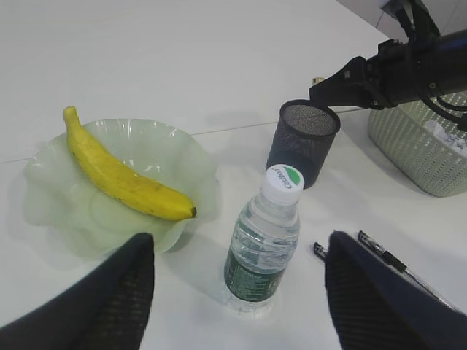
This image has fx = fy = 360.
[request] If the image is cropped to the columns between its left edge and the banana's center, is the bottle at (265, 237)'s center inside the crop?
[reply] no
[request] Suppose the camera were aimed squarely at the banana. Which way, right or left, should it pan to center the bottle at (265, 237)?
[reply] right
